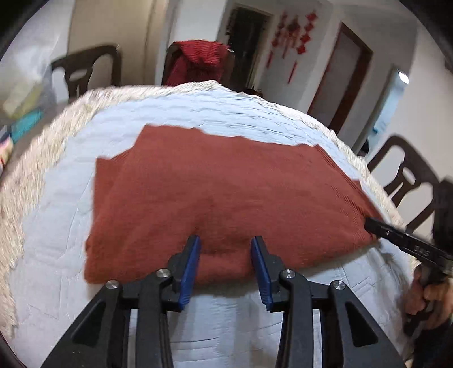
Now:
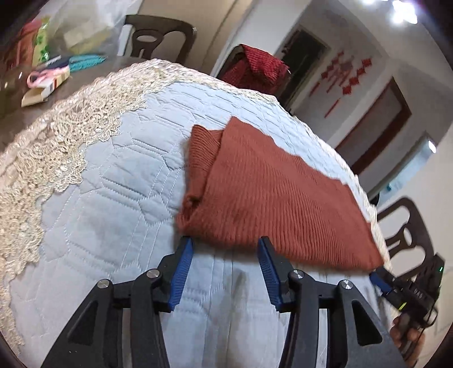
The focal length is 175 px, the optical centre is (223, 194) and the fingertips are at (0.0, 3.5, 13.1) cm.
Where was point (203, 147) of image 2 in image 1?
[102, 180]
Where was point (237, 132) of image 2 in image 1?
[148, 143]
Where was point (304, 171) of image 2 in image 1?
[250, 151]
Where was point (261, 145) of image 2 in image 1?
[180, 144]
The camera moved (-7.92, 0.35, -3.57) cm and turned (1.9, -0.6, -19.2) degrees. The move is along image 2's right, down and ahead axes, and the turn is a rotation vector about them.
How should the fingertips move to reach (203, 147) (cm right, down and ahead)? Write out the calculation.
Same point in image 1: (102, 180)
Lens distortion: too large to triangulate
Estimated depth ≈ 17.3 cm
Right of the camera ≈ -2.0 cm
Down from the camera ≈ -4.9 cm
From the fingertips = (right, down, depth) - fingertips = (-2.0, -4.9, 17.3) - (0.0, 3.5, 13.1) = (-2.0, -8.4, 4.2) cm
Between the fingers? no
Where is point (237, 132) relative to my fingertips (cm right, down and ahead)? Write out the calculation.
Same point in image 1: (148, 143)
Lens distortion: too large to triangulate
Estimated depth ≈ 21.9 cm
Right of the camera ≈ 1.9 cm
Down from the camera ≈ -8.1 cm
From the fingertips = (right, down, depth) - fingertips = (1.9, -8.1, 21.9) - (0.0, 3.5, 13.1) = (1.9, -11.6, 8.8) cm
Between the fingers? no
